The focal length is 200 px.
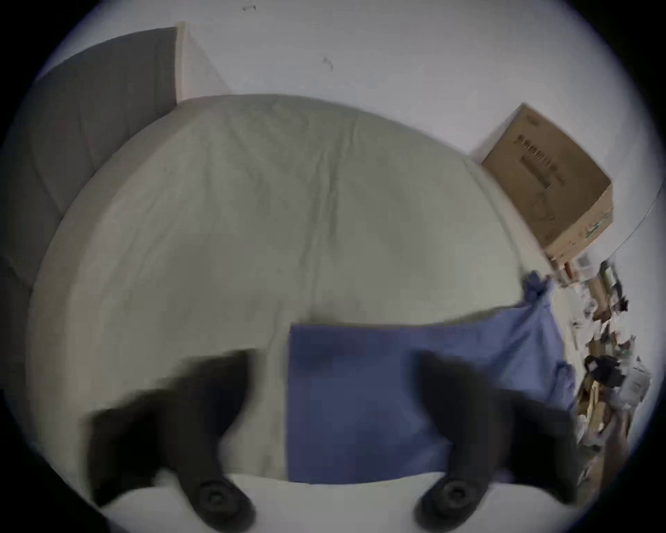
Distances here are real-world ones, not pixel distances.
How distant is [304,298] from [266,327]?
38 mm

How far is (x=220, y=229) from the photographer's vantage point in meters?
0.171

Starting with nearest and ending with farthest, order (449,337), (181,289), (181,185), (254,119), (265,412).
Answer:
(265,412) < (181,289) < (449,337) < (181,185) < (254,119)

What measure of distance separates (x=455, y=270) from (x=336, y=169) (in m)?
0.216

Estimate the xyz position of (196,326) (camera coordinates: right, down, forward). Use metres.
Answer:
(-0.104, 0.045, 0.123)

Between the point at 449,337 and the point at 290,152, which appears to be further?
the point at 290,152

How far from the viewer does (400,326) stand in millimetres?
164

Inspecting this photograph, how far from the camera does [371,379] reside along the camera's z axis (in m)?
0.130

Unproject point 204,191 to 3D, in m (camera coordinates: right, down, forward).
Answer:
(-0.153, -0.091, 0.191)

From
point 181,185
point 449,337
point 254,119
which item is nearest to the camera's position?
point 449,337

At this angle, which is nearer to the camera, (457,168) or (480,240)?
(480,240)

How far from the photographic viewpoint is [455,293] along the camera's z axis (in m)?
0.200

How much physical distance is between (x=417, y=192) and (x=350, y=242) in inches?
7.24

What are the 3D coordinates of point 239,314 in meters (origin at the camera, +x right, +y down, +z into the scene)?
(-0.072, 0.036, 0.138)

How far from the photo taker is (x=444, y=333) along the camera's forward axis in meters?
0.168

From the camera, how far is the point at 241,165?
0.229 metres

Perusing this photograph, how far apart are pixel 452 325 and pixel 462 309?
32mm

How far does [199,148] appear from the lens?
0.234m

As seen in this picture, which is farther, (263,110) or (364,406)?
(263,110)

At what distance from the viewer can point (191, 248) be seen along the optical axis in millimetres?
153

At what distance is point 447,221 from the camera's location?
0.900ft

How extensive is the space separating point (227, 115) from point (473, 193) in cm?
62.3

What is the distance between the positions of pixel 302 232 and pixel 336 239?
1.37 inches
